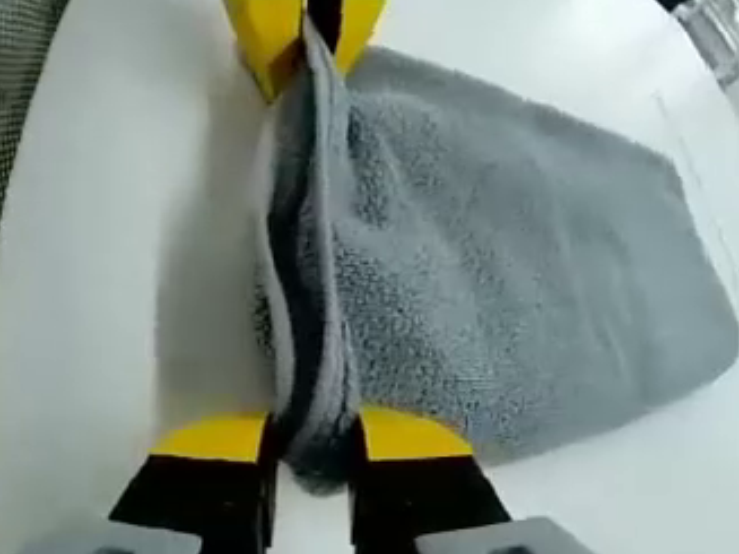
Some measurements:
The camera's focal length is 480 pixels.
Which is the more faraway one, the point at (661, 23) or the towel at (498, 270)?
the point at (661, 23)
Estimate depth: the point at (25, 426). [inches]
4.1 in
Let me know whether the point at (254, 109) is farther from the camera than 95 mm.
yes
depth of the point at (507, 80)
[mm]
280 mm
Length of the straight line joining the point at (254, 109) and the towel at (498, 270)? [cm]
11.6 cm
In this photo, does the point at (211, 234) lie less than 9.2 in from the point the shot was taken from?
yes
